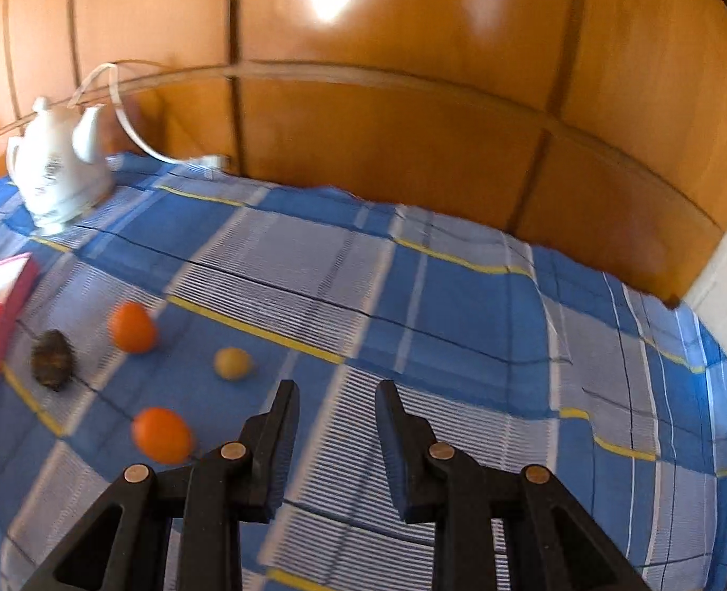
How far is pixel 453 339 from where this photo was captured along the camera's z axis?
0.261 metres

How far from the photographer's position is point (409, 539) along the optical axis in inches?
5.98

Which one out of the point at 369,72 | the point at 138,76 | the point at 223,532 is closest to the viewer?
the point at 223,532

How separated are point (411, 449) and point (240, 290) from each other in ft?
0.747

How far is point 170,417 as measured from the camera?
0.161 m

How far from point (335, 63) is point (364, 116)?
0.073m

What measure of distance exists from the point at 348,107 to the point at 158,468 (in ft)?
1.299

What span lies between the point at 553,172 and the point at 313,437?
1.245 feet

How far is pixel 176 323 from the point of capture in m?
0.237

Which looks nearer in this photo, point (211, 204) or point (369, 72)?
point (369, 72)

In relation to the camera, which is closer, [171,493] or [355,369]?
[171,493]

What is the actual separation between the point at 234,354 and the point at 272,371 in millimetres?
31

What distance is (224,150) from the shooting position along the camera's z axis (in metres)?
0.408

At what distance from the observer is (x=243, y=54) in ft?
1.008

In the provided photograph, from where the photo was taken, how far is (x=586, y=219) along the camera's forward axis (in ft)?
1.140

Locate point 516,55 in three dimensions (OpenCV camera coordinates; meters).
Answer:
(0.168, -0.252, 0.245)

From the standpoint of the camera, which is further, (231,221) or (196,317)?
(231,221)

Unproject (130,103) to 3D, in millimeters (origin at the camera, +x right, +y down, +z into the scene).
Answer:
(-373, -322, 361)

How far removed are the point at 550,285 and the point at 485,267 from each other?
3.39 inches

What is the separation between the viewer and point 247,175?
433mm

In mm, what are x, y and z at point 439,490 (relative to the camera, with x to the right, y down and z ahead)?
(20, 48, 69)

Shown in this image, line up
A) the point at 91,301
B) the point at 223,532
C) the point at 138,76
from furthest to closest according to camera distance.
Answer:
1. the point at 138,76
2. the point at 91,301
3. the point at 223,532

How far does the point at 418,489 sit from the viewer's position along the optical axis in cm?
6.9
